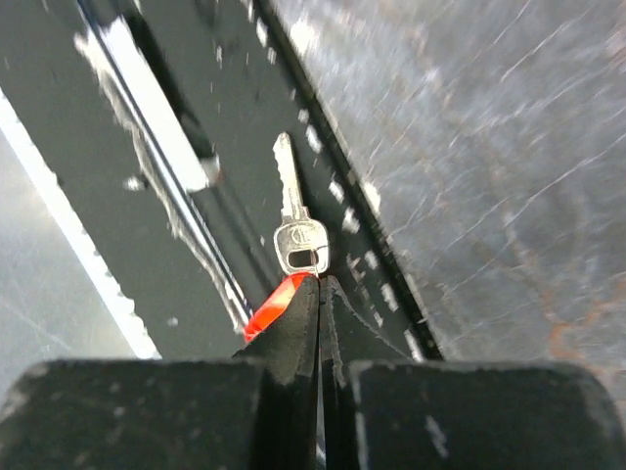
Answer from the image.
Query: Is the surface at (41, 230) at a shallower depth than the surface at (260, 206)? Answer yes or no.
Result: no
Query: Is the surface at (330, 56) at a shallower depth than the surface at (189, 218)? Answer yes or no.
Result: yes
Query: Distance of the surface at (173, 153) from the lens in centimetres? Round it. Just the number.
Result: 17
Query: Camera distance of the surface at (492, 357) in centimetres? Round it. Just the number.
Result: 16
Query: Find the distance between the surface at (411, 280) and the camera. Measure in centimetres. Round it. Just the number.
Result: 16
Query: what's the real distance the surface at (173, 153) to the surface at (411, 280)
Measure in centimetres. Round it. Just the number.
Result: 11
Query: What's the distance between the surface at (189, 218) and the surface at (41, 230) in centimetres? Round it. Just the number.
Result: 8
